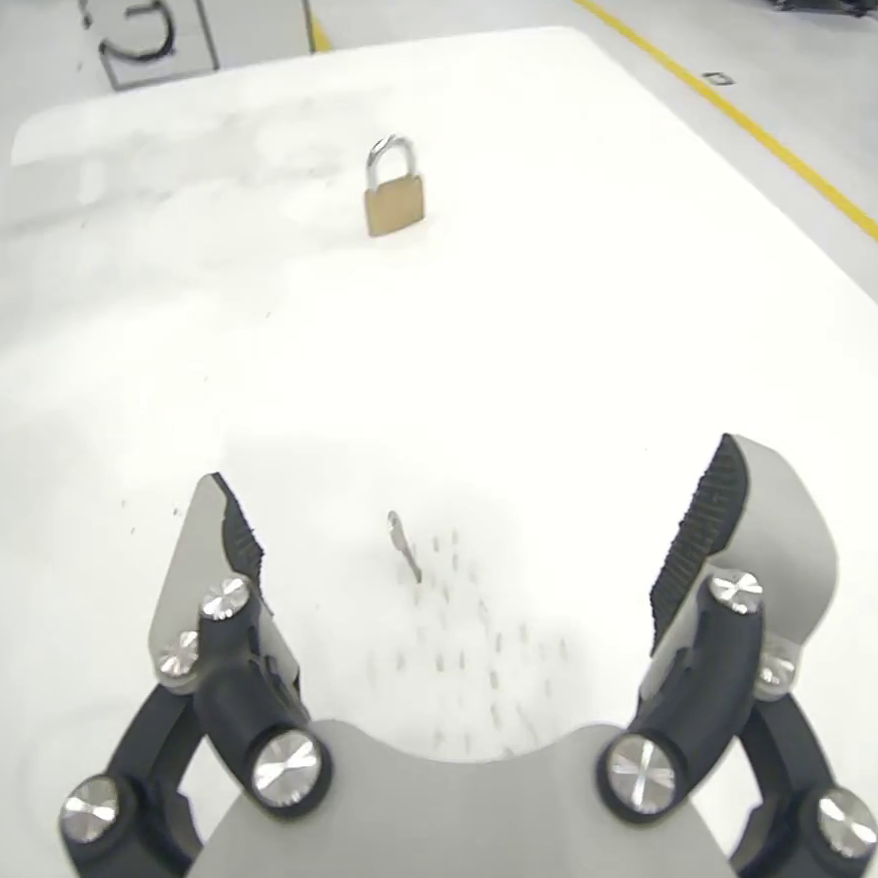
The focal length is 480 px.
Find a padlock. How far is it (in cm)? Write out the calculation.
Pixel: (392, 205)
Edges: (366, 187), (421, 183)
Size in pixels = √((421 - 366)² + (187 - 183)²) = 55 px
Actual size ≈ 4.0 cm
Depth = focal length · actual size / size in pixels = 480 · 4.0 / 55 = 34.9 cm
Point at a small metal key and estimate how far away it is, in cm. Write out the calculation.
Pixel: (397, 526)
Edges: (389, 513), (417, 582)
Size in pixels = √((417 - 389)² + (582 - 513)²) = 74 px
Actual size ≈ 3.7 cm
Depth = focal length · actual size / size in pixels = 480 · 3.7 / 74 = 24.0 cm
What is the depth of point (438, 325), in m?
0.306
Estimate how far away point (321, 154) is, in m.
0.401
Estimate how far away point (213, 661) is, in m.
0.077
